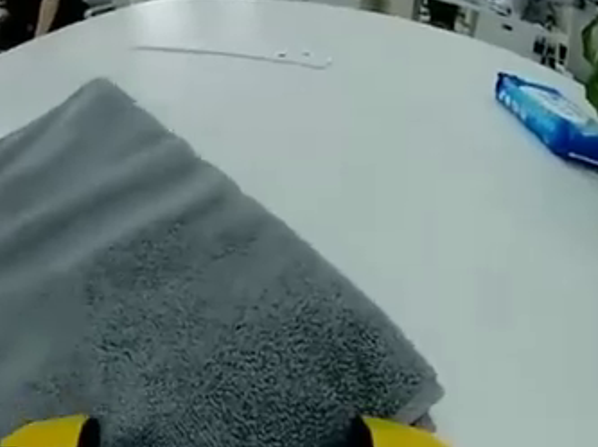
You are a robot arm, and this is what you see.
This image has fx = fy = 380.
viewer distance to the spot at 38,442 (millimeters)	68
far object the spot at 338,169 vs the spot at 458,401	spot at 338,169
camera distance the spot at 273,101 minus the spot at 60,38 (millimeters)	-300
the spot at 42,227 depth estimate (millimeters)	168
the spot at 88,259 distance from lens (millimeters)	146
